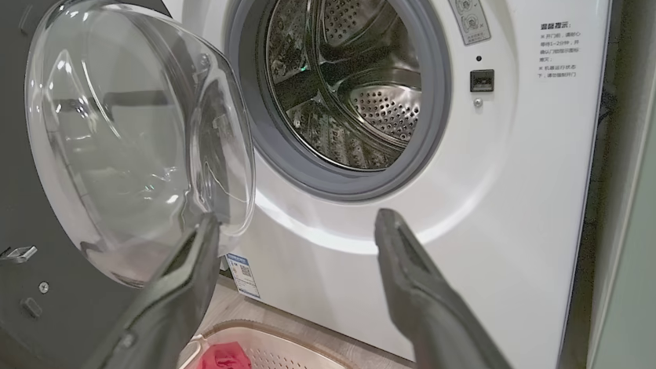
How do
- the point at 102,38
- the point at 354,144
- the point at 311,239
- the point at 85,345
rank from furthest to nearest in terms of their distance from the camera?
the point at 354,144, the point at 311,239, the point at 102,38, the point at 85,345

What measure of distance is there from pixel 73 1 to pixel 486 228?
0.46m

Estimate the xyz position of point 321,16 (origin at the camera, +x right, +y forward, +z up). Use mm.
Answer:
(-13, 760, 341)

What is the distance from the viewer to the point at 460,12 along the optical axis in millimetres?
372

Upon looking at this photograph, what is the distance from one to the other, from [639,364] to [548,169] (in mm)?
257

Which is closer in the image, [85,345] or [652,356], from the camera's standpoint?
[85,345]

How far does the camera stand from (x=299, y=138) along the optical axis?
63.5 cm

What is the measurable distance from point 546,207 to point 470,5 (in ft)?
0.71

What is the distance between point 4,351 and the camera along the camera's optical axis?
0.674 ft

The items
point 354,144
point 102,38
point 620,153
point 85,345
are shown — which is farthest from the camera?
point 354,144

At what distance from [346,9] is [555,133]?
1.638 feet

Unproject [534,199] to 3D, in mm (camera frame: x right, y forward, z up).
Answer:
(210, 411, -16)

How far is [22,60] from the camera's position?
0.23 metres

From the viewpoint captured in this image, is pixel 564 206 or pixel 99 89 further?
pixel 564 206

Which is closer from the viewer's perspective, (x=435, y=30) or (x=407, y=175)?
(x=435, y=30)

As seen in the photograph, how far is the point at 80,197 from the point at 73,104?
0.07 meters

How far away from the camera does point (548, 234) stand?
42.2cm

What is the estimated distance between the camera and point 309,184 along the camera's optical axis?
0.59m

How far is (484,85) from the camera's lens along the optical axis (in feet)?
1.30

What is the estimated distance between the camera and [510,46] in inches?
14.36

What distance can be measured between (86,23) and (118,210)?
0.15 metres

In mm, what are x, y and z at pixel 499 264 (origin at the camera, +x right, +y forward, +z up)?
(199, 471, -94)

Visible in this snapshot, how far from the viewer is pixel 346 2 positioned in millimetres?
728
